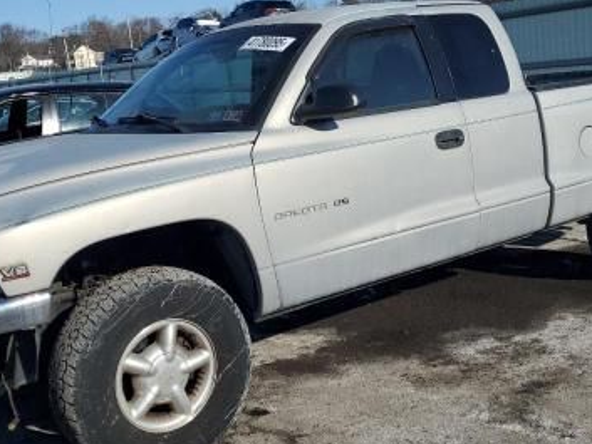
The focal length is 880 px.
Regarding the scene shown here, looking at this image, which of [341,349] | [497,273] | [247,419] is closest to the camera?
[247,419]

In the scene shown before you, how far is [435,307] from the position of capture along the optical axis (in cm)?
579

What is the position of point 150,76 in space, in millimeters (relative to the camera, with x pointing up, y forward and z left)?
(885, 5319, 884)

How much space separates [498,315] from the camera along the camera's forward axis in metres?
5.52

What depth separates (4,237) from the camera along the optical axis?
3.32 m

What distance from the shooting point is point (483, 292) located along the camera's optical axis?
6037mm

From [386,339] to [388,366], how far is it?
462 mm

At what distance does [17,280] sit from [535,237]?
5287mm

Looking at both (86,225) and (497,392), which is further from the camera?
(497,392)

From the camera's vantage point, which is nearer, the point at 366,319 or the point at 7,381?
the point at 7,381

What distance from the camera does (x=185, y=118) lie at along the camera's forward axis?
4.51 m

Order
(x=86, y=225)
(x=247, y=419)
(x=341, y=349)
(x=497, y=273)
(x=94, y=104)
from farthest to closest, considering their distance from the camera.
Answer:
(x=94, y=104) > (x=497, y=273) > (x=341, y=349) > (x=247, y=419) > (x=86, y=225)

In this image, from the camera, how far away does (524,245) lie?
7310 millimetres

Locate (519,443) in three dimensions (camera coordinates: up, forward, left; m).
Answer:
(-0.94, 3.74, -0.95)

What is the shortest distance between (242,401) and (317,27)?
76.8 inches

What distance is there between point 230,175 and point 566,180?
97.1 inches

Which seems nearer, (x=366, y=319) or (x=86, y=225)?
(x=86, y=225)

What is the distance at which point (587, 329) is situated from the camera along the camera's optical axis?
16.9 ft

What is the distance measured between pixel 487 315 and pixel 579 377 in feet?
3.80

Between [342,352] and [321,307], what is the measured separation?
100 centimetres

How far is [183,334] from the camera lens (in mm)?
3771

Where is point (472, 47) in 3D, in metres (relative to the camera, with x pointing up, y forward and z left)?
(1.03, 5.17, -1.04)

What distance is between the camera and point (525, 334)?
5152 millimetres
